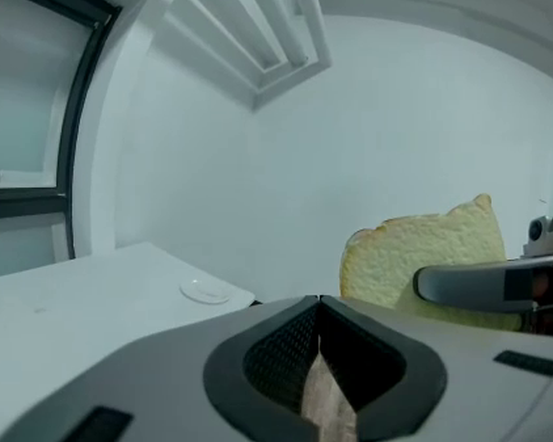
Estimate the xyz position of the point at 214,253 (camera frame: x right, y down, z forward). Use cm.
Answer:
(-44.6, 23.7, 143.0)

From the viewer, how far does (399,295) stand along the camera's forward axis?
11.1cm

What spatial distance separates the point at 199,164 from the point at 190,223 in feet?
1.13

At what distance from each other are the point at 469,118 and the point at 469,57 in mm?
496

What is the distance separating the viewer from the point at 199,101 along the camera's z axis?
3.066ft

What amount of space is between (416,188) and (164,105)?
1422 millimetres

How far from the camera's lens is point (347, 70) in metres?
1.03

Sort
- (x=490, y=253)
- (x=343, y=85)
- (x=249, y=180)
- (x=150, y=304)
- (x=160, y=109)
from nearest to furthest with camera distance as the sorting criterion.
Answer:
(x=490, y=253) < (x=150, y=304) < (x=160, y=109) < (x=343, y=85) < (x=249, y=180)

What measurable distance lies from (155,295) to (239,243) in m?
0.98

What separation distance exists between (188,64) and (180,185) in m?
0.61

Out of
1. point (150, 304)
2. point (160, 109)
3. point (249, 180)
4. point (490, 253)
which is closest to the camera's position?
point (490, 253)

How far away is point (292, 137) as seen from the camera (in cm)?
125.9

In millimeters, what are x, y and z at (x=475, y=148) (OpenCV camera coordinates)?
(1212, -421, 790)

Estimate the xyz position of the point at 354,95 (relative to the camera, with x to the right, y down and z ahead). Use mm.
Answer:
(482, -814, 1049)

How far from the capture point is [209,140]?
3.596ft

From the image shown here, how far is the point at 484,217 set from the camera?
0.301ft

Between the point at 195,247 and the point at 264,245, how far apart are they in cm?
47.0

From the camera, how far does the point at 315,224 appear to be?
1.29 metres

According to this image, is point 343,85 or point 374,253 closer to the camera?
point 374,253

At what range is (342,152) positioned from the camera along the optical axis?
3.746 ft

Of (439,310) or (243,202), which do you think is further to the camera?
(243,202)

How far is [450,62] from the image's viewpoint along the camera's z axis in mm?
734

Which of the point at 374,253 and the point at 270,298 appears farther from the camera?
the point at 270,298
